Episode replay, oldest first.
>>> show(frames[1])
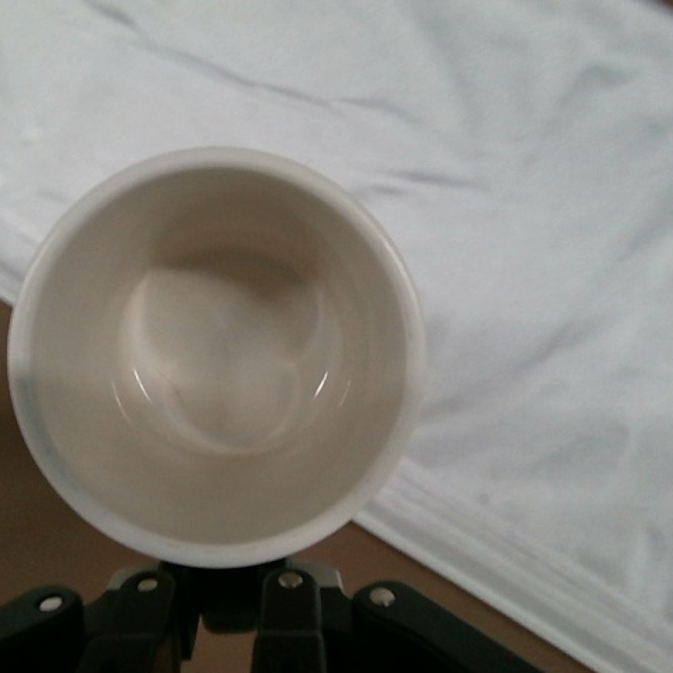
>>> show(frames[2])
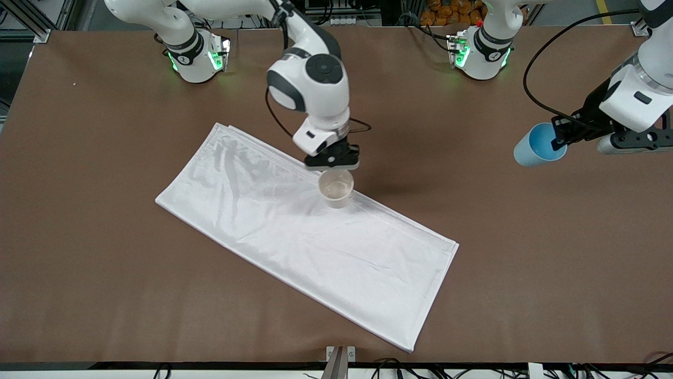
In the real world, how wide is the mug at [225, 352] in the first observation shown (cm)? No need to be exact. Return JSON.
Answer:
{"result_cm": 9}
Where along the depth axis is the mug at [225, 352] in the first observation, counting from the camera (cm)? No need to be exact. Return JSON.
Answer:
{"result_cm": 19}
